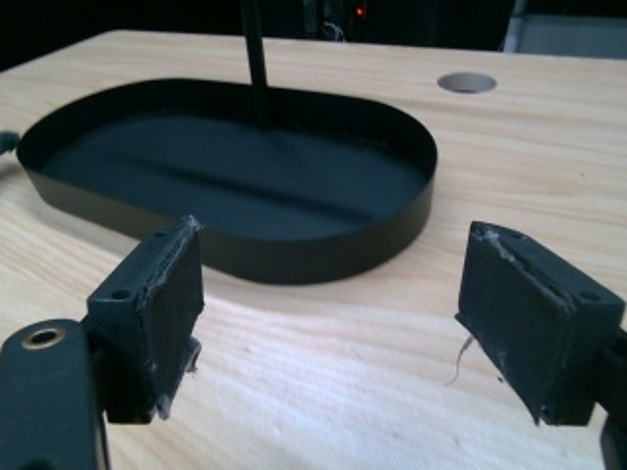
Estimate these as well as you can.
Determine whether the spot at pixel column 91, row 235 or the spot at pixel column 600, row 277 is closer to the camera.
The spot at pixel column 600, row 277
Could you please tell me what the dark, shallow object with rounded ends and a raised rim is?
It looks like a black oval tray with a thin upright post.
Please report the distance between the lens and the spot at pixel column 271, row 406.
~16.2cm
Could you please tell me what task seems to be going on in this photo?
The open gripper seems to be positioned near an object on the table, perhaps getting ready to pick something up.
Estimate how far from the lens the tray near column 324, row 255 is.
~19.5cm
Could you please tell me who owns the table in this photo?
I'm sorry, but I can't tell who owns the table from the photo.
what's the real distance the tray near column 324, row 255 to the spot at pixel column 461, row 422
~8.6cm
